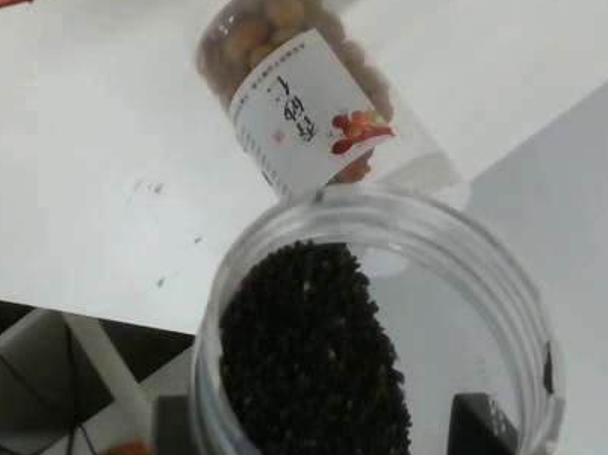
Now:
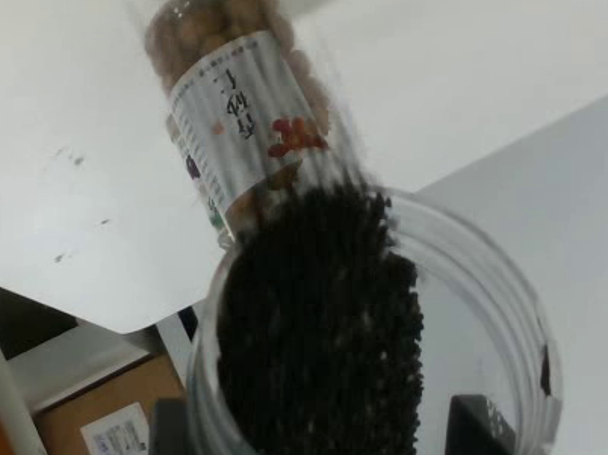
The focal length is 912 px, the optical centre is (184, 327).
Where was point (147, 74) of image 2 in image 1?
[207, 94]
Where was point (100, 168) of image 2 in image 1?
[180, 191]
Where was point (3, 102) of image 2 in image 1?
[74, 148]
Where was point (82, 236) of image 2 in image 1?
[177, 258]
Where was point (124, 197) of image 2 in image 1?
[210, 214]
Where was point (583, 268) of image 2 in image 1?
out of view
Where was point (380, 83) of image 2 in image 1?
[450, 52]
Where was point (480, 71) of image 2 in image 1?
[557, 18]
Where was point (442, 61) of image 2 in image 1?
[512, 16]
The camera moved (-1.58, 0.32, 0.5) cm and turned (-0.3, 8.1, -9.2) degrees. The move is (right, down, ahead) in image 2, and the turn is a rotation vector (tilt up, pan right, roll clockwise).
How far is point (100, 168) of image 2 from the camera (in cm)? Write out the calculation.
Match in image 1: (180, 191)
Lens distortion: small
Without the rotation = (180, 191) rotated by (0.3, -8.1, 9.2) degrees = (73, 176)
Parallax in x = 73 - 100 = -27 px
Pixels from centre = 73 - 184 = -111 px
Depth = (focal length × move right - pixels from centre × move ahead) / parallax = (912 × (-1.58) - (-111) × 0.5) / (-27) = (-1440.96 - (-55.5)) / (-27) = -1385.46 / (-27) = 51.3 cm
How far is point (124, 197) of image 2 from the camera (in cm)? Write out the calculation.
Match in image 1: (210, 214)
Lens distortion: small
Without the rotation = (210, 214) rotated by (0.3, -8.1, 9.2) degrees = (99, 204)
Parallax in x = 99 - 124 = -25 px
Pixels from centre = 99 - 184 = -85 px
Depth = (focal length × move right - pixels from centre × move ahead) / parallax = (912 × (-1.58) - (-85) × 0.5) / (-25) = (-1440.96 - (-42.5)) / (-25) = -1398.46 / (-25) = 55.9 cm
